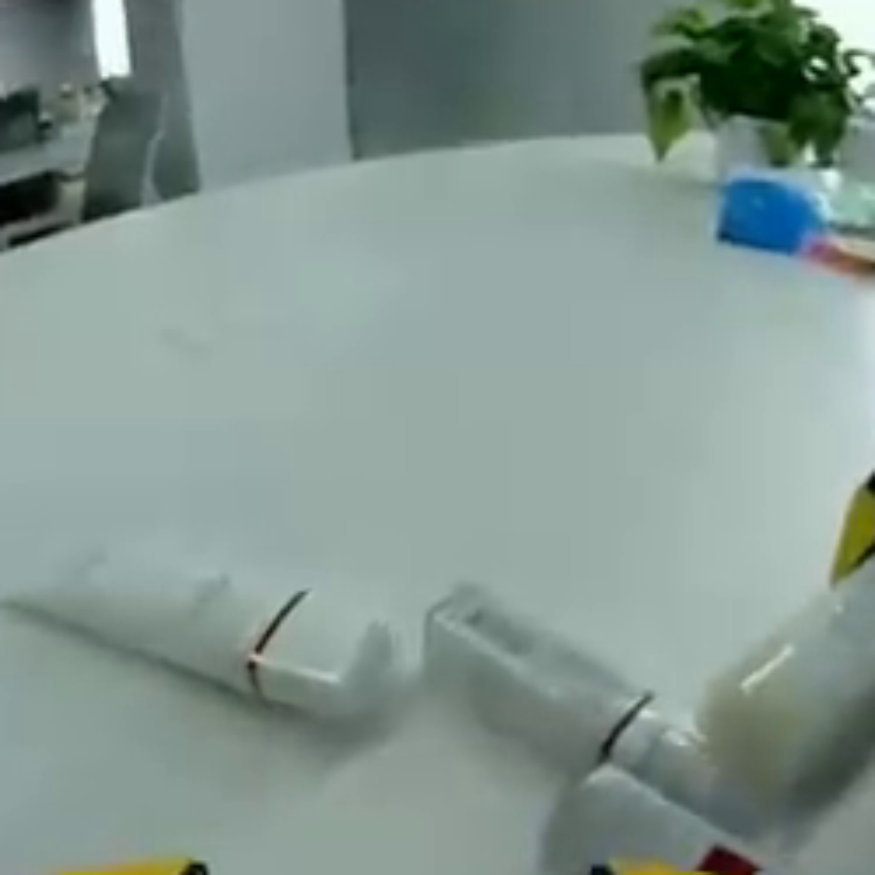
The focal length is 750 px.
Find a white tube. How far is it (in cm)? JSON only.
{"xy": [299, 649], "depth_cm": 24.6}
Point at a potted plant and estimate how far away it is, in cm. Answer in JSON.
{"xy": [750, 64], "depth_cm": 80.9}
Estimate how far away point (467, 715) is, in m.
0.255
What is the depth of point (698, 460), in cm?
37.9
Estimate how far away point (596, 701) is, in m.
0.221
